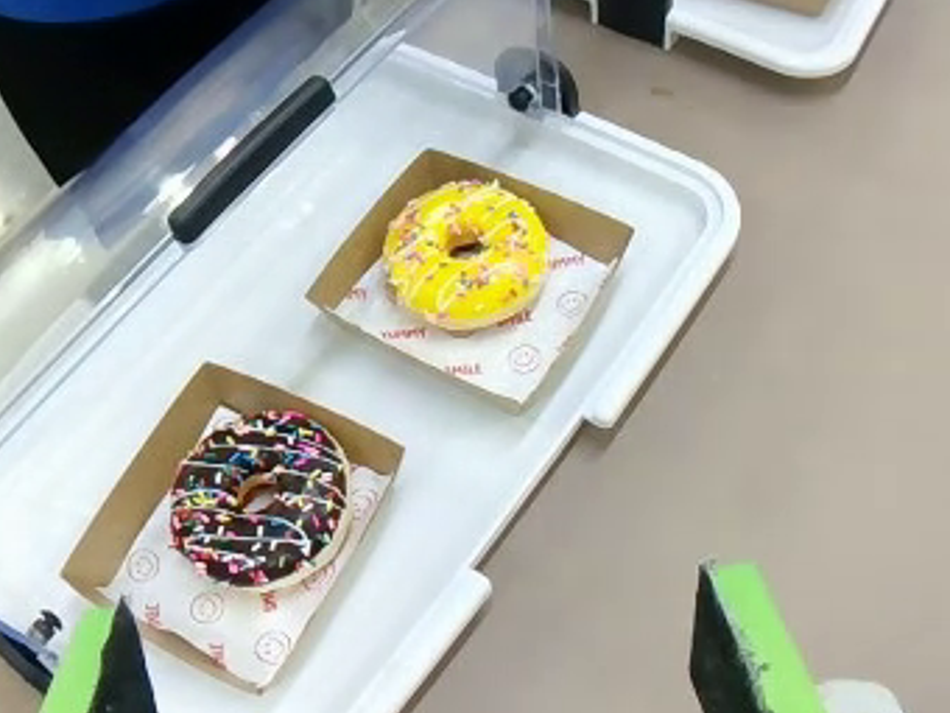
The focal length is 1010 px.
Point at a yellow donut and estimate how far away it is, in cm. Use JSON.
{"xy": [468, 250], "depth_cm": 57.6}
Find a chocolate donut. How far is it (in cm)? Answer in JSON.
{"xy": [261, 487], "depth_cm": 49.7}
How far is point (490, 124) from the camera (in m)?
0.653
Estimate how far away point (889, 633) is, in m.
0.436
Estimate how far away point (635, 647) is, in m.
0.458
